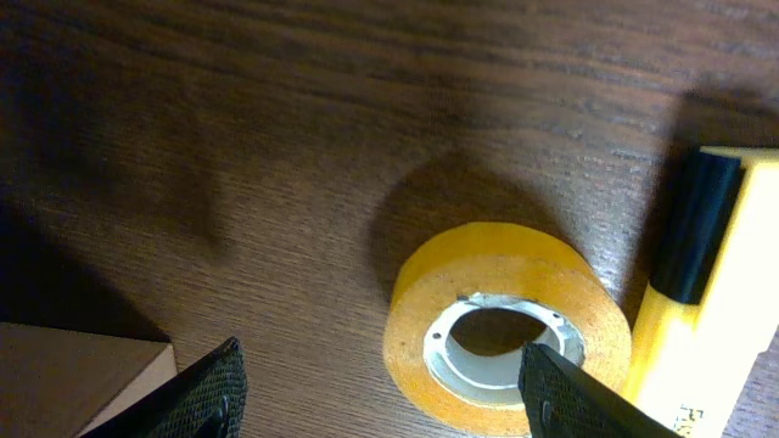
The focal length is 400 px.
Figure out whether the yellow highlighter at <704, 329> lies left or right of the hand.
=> Right, no doubt.
